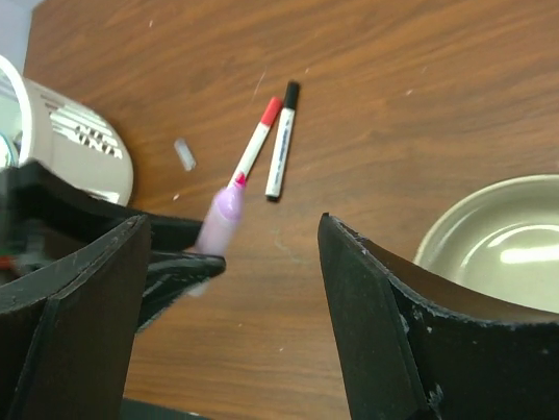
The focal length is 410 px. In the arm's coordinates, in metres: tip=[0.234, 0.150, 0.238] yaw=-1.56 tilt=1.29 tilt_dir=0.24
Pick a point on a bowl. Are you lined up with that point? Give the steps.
Bowl: pixel (494, 243)
Where the gripper would land if it went straight down: (410, 273)
Error right in the picture ≈ 0.061 m
Error up in the picture ≈ 0.015 m
Picture right, in the arm's axes = (cos(yaw), sin(yaw)) = (cos(-1.56), sin(-1.56)) = (0.011, -1.000)
Picture up, in the arm's axes = (-sin(yaw), cos(yaw)) = (1.000, 0.011)
Move = error right × picture right + error up × picture up = 0.061 × (0.011, -1.000) + 0.015 × (1.000, 0.011) = (0.016, -0.061) m
Goal = tip + move = (0.234, 0.150) + (0.016, -0.061) = (0.250, 0.089) m
Distance to move = √(0.016² + (-0.061)²) = 0.063 m
Lined up (within 0.02 m)? 0.063 ≥ 0.02, so no
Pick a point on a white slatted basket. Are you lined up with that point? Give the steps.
White slatted basket: pixel (57, 132)
Where the gripper would land if it went straight down: (410, 273)
Error right in the picture ≈ -0.307 m
Error up in the picture ≈ 0.155 m
Picture right, in the arm's axes = (cos(yaw), sin(yaw)) = (cos(-1.56), sin(-1.56)) = (0.011, -1.000)
Picture up, in the arm's axes = (-sin(yaw), cos(yaw)) = (1.000, 0.011)
Move = error right × picture right + error up × picture up = -0.307 × (0.011, -1.000) + 0.155 × (1.000, 0.011) = (0.152, 0.309) m
Goal = tip + move = (0.234, 0.150) + (0.152, 0.309) = (0.386, 0.459) m
Distance to move = √(0.152² + 0.309²) = 0.344 m
Lined up (within 0.02 m)? 0.344 ≥ 0.02, so no
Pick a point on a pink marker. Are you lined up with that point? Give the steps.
Pink marker: pixel (275, 104)
Where the gripper would land if it went straight down: (410, 273)
Error right in the picture ≈ -0.105 m
Error up in the picture ≈ 0.173 m
Picture right, in the arm's axes = (cos(yaw), sin(yaw)) = (cos(-1.56), sin(-1.56)) = (0.011, -1.000)
Picture up, in the arm's axes = (-sin(yaw), cos(yaw)) = (1.000, 0.011)
Move = error right × picture right + error up × picture up = -0.105 × (0.011, -1.000) + 0.173 × (1.000, 0.011) = (0.172, 0.107) m
Goal = tip + move = (0.234, 0.150) + (0.172, 0.107) = (0.406, 0.257) m
Distance to move = √(0.172² + 0.107²) = 0.203 m
Lined up (within 0.02 m)? 0.203 ≥ 0.02, so no
